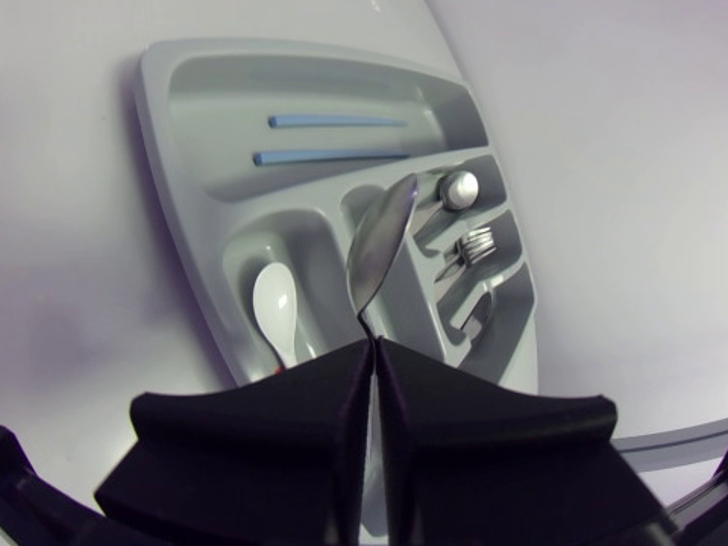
Taking depth into account, the fork at pixel <472, 247> and the grey drawer organizer at pixel <301, 84> are 248 millimetres apart.
The camera's distance to the fork at pixel <472, 247> comes out to 360 millimetres.
The camera sees pixel <146, 26> at a depth of 125 millimetres.
Measured from the camera, the white spoon at pixel <276, 310> is 174 millimetres away.
The direct distance between pixel <555, 322> and the white spoon at pixel <276, 310> works out to 667 millimetres.
The camera depth at the grey drawer organizer at pixel <301, 84> is 192 millimetres.
Of pixel <616, 76> and pixel <126, 76>, the more distant from the viewpoint is pixel <616, 76>.
The straight-line distance between pixel <316, 149> and pixel <126, 76> is 132 millimetres.
